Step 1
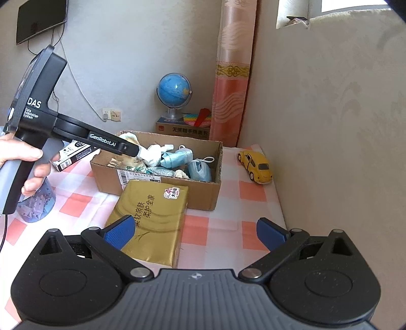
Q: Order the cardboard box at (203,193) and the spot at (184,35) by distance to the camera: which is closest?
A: The cardboard box at (203,193)
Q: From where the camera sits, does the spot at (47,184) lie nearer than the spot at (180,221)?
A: No
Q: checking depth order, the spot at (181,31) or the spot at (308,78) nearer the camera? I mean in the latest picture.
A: The spot at (308,78)
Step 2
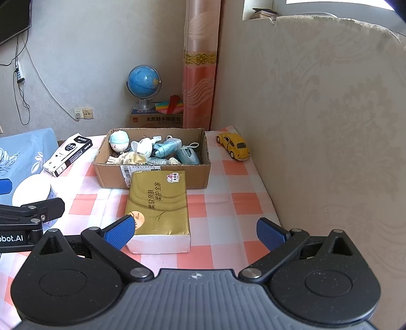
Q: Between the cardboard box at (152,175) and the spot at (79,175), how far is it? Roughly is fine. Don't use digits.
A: Nine inches
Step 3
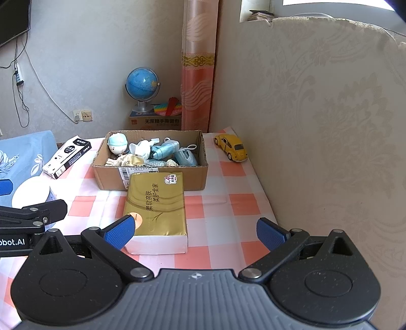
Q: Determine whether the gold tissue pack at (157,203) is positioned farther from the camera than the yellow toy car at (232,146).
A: No
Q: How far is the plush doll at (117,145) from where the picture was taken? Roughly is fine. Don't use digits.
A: Sixteen inches
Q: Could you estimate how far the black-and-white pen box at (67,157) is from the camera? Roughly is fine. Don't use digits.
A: Seventeen inches
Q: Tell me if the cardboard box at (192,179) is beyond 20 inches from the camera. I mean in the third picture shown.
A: No
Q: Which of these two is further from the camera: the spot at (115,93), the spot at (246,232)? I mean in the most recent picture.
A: The spot at (115,93)
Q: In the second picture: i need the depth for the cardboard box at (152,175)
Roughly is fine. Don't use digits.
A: Thirteen inches
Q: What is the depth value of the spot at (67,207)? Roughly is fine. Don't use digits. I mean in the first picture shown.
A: Twelve inches
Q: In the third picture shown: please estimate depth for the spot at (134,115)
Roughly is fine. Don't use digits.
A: Forty-three inches
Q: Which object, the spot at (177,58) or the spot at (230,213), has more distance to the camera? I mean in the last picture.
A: The spot at (177,58)
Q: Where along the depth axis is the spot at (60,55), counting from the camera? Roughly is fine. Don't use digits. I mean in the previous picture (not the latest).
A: Thirty-four inches
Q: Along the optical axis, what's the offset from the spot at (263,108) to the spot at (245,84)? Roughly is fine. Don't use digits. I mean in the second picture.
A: Four inches
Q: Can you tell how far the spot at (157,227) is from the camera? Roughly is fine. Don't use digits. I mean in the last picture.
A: Ten inches
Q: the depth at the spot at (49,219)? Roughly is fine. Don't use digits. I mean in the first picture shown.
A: Ten inches
